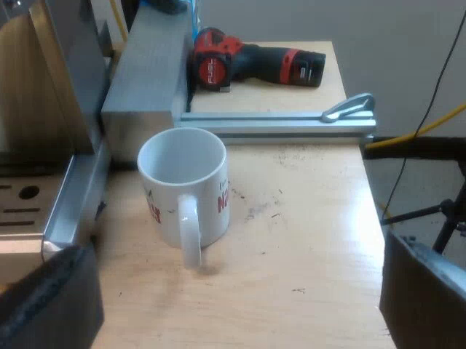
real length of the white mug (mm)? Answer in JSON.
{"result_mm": 125}
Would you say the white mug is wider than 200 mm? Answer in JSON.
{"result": false}
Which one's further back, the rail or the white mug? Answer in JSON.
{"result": "rail"}
